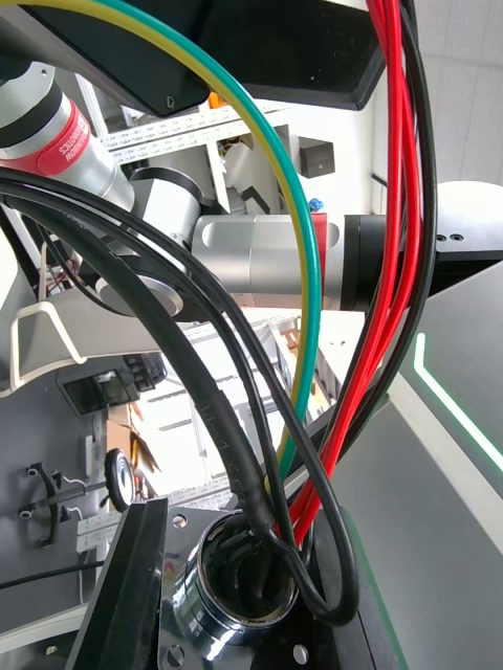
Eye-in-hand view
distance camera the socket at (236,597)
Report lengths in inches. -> 3.4
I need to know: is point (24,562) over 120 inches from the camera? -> no
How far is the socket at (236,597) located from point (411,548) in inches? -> 4.4
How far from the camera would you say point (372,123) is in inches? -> 117.9
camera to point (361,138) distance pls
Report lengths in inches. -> 119.1
